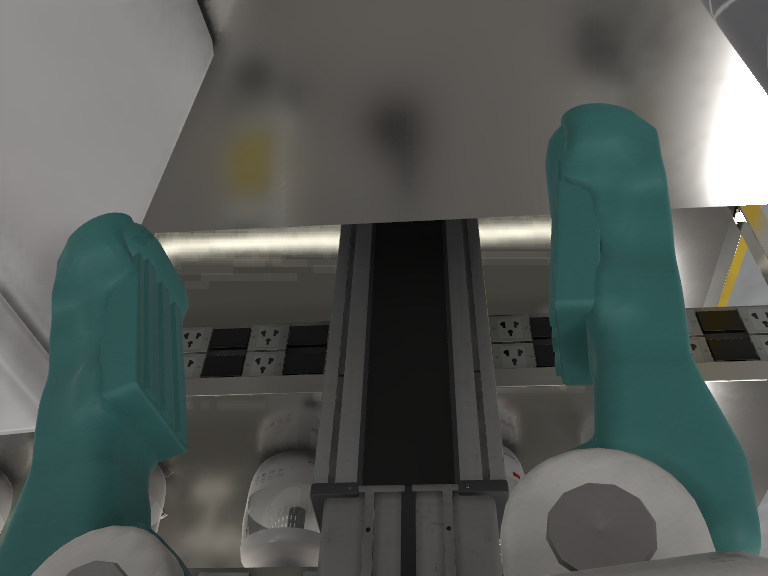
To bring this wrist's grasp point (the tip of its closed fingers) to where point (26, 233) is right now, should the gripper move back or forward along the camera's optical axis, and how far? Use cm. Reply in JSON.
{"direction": "forward", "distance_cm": 2.3}

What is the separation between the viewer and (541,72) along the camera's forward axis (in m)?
0.278

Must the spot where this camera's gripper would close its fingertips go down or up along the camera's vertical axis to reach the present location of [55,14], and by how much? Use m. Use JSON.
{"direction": "up", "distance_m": 0.051}

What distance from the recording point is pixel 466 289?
3.347 ft

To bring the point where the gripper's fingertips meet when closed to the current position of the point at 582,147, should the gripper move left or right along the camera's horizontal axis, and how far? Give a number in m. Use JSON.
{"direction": "right", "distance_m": 0.033}

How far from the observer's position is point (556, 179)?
106 mm

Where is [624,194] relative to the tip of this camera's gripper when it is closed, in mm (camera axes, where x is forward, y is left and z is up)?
(-25, -38, 0)

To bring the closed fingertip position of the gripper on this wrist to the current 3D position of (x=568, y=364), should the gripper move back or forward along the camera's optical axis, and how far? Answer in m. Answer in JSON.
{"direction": "back", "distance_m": 0.030}

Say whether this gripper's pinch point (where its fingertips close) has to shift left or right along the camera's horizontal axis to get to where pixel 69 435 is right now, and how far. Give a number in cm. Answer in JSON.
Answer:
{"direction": "left", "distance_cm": 3.5}

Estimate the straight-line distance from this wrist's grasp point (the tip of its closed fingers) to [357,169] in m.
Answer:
0.193

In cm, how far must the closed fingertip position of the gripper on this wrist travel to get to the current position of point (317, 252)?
142.7

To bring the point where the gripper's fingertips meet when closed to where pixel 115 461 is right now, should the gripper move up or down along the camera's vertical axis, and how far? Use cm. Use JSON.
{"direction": "down", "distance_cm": 3.4}

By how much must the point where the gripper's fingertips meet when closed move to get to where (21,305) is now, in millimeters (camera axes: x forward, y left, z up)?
(24, 68, -16)

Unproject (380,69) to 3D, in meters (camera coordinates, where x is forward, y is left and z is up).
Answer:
(0.279, 0.001, 0.085)

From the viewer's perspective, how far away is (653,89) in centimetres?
28.2

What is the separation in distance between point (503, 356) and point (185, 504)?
2.329 ft

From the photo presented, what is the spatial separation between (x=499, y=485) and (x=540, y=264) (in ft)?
2.729

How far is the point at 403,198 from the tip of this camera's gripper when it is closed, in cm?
20.2

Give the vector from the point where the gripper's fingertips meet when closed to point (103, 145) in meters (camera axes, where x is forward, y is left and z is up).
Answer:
(0.057, 0.065, 0.023)

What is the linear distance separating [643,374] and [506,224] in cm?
142.4
